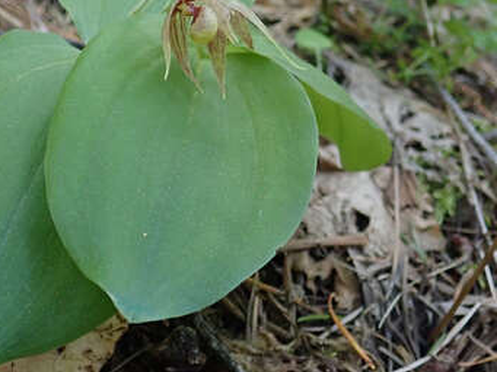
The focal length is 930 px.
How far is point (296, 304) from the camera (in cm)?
31.2
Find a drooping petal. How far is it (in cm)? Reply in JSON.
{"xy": [182, 45], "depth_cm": 26.1}
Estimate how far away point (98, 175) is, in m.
0.25
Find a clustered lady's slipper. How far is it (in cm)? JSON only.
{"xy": [207, 29], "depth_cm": 25.7}
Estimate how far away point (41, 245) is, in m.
0.25
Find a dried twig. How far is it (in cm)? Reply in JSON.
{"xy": [424, 358], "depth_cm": 30.3}
